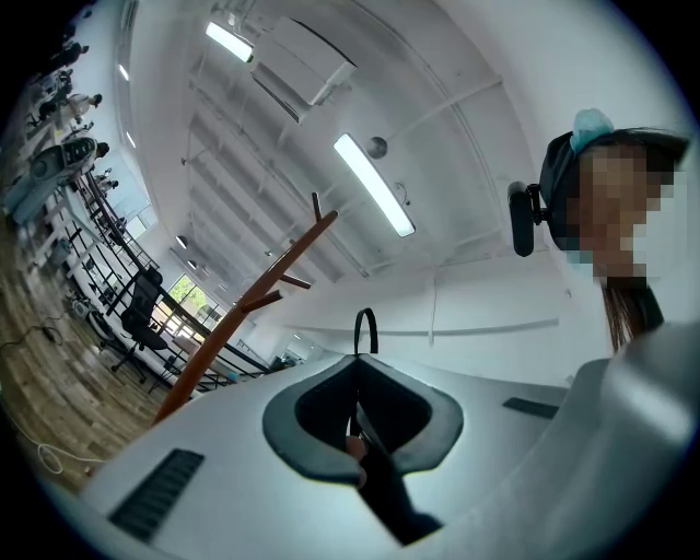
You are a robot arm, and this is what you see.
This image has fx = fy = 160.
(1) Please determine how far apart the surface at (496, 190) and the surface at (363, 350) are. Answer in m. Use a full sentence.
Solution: The surface at (496, 190) and the surface at (363, 350) are 2.344 m apart.
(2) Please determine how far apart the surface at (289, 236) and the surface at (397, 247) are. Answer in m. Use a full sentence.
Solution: The surface at (289, 236) and the surface at (397, 247) are 2.218 m apart.
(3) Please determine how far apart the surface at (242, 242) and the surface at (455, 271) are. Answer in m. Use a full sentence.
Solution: The surface at (242, 242) and the surface at (455, 271) are 4.744 m apart.
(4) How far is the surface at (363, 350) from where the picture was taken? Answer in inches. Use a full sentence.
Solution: Measured from the camera, the surface at (363, 350) is 81.7 in away.
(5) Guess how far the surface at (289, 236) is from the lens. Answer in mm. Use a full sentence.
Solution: The distance from the camera to the surface at (289, 236) is 3296 mm.
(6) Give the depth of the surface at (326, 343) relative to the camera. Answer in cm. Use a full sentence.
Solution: The depth of the surface at (326, 343) is 371.6 cm.
